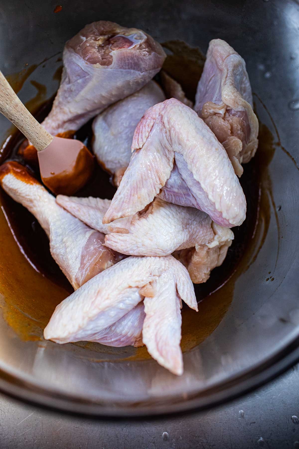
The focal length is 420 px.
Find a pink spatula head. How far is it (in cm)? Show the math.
Position in the image: (65, 166)
Edge pixels: (62, 192), (68, 139)
Apparent size = sqrt((68 - 62)^2 + (192 - 139)^2) = 53 px
Real size: about 4.3 cm
Distance from the camera = focal length * real size / apparent size = 420 * 4.3 / 53 = 34.1 cm
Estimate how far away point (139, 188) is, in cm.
26.1
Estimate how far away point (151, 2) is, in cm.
33.7
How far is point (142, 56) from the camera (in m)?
0.31
